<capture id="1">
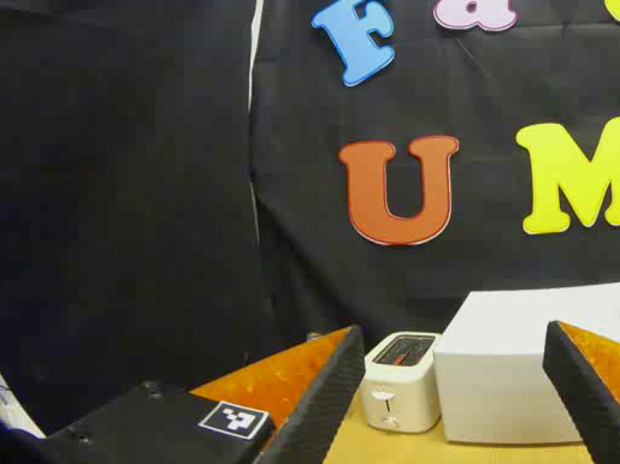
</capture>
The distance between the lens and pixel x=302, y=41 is 1003 mm.
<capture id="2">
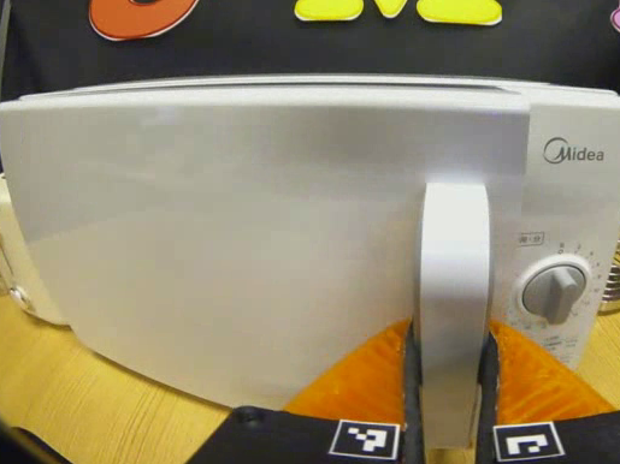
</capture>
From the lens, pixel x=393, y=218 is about 138 mm away.
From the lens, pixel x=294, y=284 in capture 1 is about 1069 mm away.
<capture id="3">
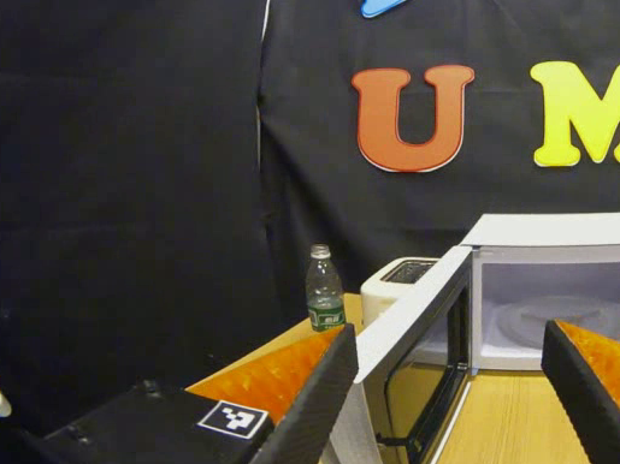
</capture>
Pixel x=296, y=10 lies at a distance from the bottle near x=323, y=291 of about 859 mm.
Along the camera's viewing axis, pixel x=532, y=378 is 411 mm out.
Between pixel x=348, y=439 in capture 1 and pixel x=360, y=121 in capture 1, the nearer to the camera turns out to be pixel x=348, y=439 in capture 1.
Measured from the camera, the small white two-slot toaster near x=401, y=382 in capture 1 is 542 mm away.
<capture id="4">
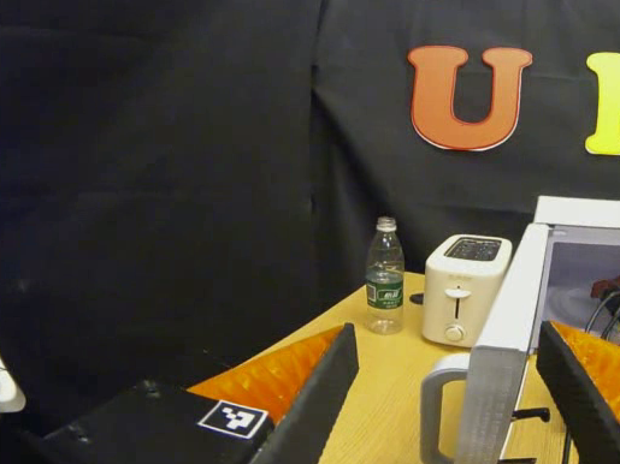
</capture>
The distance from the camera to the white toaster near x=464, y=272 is 501 mm.
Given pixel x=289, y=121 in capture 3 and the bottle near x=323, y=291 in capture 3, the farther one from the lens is pixel x=289, y=121 in capture 3.
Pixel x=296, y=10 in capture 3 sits 924 mm from the camera.
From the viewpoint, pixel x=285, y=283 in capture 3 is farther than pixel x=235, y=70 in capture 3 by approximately 191 mm.
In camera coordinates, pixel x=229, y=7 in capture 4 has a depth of 718 mm.
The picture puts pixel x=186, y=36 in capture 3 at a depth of 787 mm.
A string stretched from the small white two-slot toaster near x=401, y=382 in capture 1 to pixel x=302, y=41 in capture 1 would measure 1006 mm.
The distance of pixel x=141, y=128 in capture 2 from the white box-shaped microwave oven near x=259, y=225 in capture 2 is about 69 mm.
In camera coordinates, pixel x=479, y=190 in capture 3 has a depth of 805 mm.
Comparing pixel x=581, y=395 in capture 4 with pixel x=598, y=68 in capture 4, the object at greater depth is pixel x=598, y=68 in capture 4.
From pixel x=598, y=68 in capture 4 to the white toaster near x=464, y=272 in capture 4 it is 664 mm.
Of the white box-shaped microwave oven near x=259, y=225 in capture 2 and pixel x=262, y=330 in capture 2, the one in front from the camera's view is the white box-shaped microwave oven near x=259, y=225 in capture 2.
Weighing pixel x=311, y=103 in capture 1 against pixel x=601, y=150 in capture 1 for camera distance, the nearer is pixel x=601, y=150 in capture 1.
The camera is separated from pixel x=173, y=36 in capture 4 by 668 mm.
